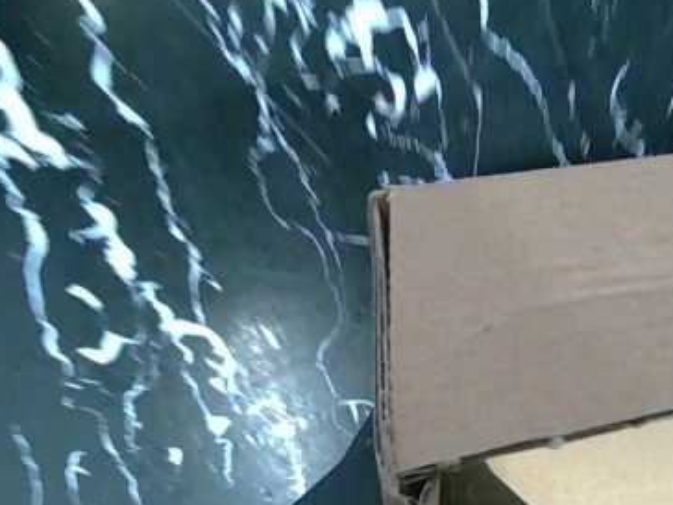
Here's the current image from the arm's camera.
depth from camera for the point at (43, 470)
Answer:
28.6 cm
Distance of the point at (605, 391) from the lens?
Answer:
8.1 cm
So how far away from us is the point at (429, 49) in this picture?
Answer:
26.1 cm
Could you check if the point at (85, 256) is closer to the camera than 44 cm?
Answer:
Yes
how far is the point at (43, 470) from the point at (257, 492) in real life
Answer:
8.2 cm
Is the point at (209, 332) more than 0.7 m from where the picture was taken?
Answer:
No
